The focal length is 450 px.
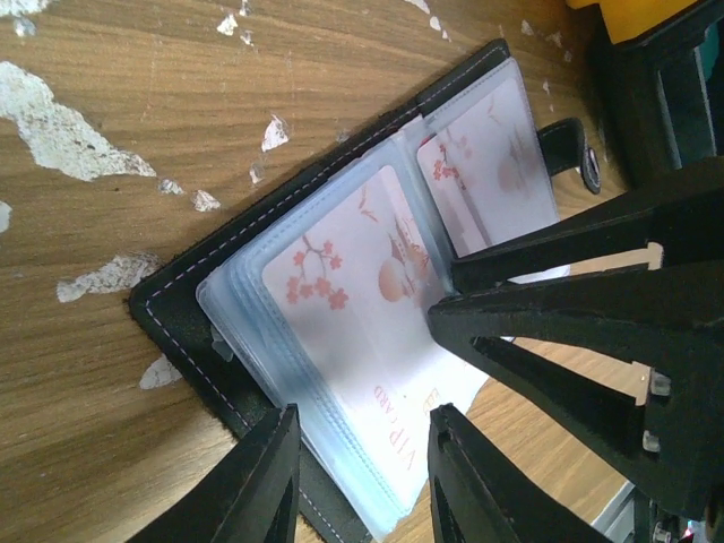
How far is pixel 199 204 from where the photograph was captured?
0.10m

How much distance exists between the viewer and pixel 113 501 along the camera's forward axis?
0.09 metres

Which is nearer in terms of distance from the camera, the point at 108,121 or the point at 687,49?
the point at 108,121

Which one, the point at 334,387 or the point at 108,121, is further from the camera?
the point at 334,387

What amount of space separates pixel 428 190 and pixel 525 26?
9.7cm

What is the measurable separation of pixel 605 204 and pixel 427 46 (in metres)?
0.07

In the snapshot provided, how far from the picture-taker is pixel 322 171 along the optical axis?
4.66 inches

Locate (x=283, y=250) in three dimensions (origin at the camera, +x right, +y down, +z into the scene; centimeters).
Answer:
(-1.7, -0.6, 10.1)

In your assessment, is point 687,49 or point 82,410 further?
point 687,49

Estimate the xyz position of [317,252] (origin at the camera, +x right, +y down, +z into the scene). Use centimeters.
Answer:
(-1.0, -0.6, 10.8)

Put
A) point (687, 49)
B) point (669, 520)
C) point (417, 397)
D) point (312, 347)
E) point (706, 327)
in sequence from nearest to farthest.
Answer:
point (706, 327) < point (312, 347) < point (417, 397) < point (687, 49) < point (669, 520)

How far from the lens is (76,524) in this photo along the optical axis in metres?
0.09

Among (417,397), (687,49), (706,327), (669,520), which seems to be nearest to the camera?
(706,327)

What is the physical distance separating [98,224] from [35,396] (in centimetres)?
3.5

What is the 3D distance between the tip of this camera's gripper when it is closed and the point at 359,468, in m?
0.03

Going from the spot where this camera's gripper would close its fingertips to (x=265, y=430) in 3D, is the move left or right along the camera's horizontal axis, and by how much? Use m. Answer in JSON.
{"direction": "left", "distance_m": 0.018}

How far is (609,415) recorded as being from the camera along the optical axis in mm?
117

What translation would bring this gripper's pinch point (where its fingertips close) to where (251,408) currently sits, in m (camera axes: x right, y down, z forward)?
(-0.027, -0.002, 0.013)

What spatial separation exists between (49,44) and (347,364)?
9.2 centimetres

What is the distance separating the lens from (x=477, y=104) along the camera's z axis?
0.15 metres

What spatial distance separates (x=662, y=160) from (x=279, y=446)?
0.723 feet

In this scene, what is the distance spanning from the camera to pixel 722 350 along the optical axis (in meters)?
0.07

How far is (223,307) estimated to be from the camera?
0.10m

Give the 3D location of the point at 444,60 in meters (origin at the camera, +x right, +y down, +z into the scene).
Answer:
(0.028, -0.073, 0.149)

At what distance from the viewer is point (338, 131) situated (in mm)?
124

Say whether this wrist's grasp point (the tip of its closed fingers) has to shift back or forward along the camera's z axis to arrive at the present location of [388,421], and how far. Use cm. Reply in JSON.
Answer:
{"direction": "forward", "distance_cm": 3.1}

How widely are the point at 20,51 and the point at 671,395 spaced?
14.1 centimetres
